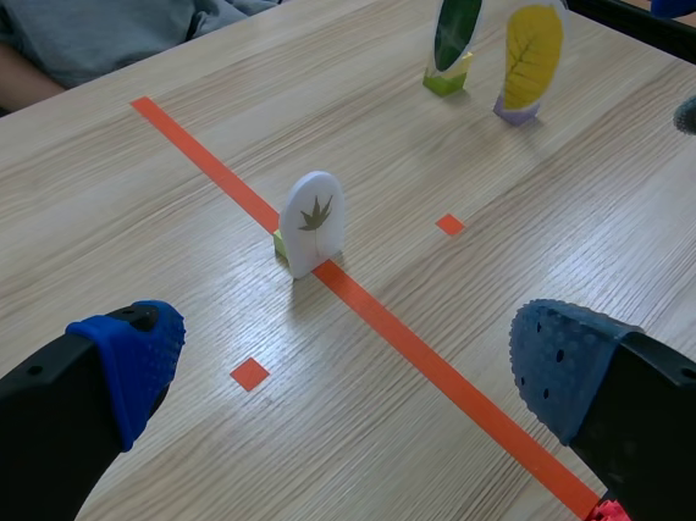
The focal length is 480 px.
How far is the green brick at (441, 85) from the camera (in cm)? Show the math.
Physical size ≈ 3.9 cm
Edges: (426, 86), (463, 84)
Apparent size = √((463 − 426)² + (86 − 84)²) = 37 px
Distance = focal length × physical size / apparent size = 480 × 3.9 / 37 = 50.6 cm
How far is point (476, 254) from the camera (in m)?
0.396
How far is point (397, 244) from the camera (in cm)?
39.9
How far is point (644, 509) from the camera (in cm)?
8.2
